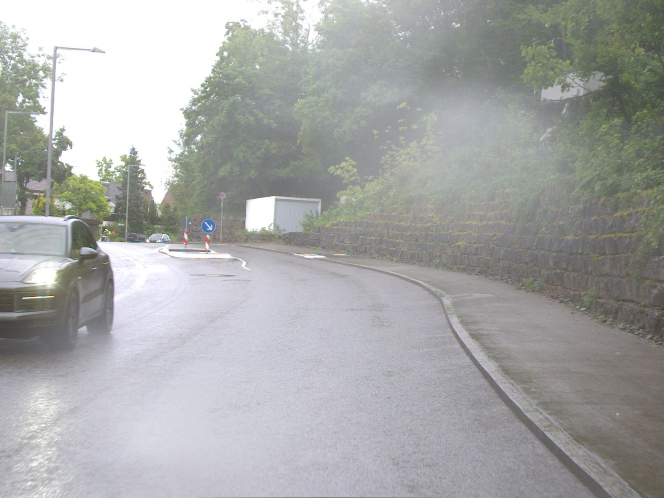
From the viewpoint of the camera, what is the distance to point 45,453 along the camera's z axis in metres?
9.74

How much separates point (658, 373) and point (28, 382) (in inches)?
260

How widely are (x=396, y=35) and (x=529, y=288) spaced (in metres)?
44.2

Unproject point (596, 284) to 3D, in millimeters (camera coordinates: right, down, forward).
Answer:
(4952, 651, 26661)

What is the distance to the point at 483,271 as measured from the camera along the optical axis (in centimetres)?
4577

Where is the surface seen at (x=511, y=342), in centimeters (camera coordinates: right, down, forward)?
(245, 128, 1948)

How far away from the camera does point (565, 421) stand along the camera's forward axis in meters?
11.3

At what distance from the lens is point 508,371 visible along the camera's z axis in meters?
15.8

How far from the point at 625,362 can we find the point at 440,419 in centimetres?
514

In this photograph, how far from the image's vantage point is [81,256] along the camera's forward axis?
19440mm

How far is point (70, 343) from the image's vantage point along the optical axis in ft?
58.3

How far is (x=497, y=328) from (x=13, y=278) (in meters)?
8.22

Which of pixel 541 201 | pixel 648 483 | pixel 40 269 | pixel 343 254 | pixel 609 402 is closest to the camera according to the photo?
pixel 648 483

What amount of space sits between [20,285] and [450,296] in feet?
56.5

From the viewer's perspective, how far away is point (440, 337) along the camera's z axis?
71.4 ft

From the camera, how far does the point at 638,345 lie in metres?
19.2

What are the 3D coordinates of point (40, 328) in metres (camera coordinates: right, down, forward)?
(-3.55, 0.96, 17.30)

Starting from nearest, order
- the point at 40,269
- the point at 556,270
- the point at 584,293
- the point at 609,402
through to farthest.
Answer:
1. the point at 609,402
2. the point at 40,269
3. the point at 584,293
4. the point at 556,270

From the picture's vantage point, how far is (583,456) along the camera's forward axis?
9591 mm

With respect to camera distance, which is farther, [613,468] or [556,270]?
[556,270]

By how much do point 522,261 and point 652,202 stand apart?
16655mm

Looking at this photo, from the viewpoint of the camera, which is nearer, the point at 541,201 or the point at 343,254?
the point at 541,201

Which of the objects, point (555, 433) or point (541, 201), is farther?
point (541, 201)
